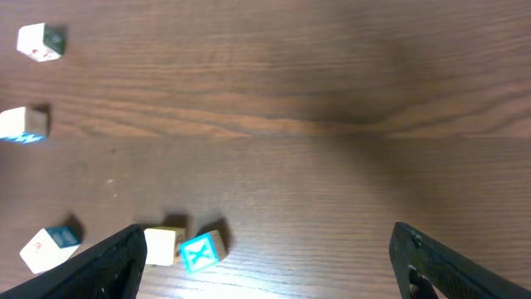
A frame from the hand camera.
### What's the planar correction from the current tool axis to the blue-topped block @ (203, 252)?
Go 0.054 m left and 0.116 m down.

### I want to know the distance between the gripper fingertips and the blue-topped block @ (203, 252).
Around 0.168 m to the blue-topped block @ (203, 252).

